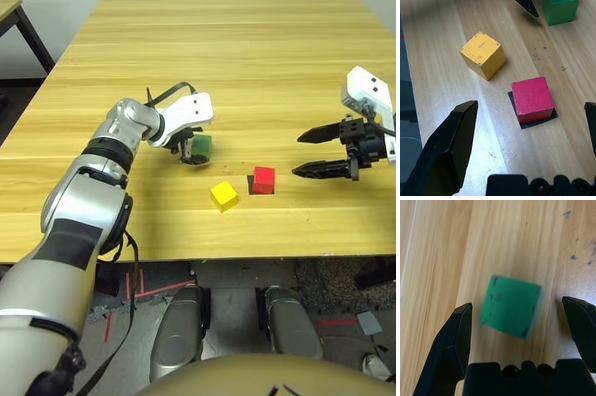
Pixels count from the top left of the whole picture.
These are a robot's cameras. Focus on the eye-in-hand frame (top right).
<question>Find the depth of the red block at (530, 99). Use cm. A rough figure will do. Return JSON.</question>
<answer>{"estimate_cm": 21}</answer>
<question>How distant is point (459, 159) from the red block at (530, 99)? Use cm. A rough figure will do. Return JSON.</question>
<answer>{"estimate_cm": 13}</answer>
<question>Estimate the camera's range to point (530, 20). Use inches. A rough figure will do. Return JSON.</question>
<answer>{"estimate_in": 12}</answer>
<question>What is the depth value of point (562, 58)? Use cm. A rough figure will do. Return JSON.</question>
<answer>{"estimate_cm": 26}</answer>
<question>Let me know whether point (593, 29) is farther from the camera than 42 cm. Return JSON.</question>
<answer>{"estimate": false}</answer>
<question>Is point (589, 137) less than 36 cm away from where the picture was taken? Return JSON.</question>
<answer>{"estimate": true}</answer>
